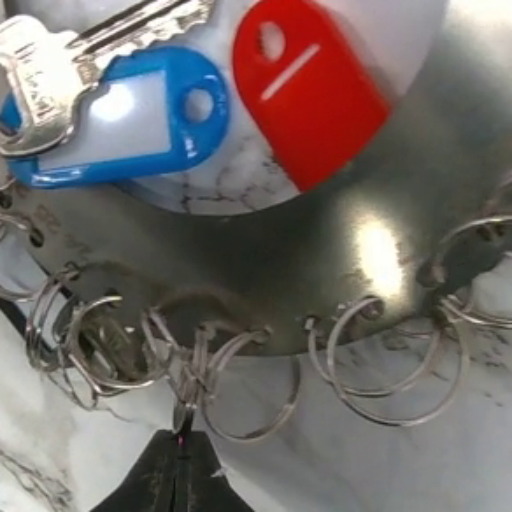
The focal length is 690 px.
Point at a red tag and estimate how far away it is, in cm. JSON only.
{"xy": [312, 97], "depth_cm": 11.2}
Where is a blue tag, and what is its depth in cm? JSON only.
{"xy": [156, 118], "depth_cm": 12.8}
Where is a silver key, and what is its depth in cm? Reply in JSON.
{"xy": [51, 69], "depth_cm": 13.3}
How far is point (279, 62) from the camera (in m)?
0.11
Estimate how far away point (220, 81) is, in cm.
12.2
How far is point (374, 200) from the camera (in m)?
0.11
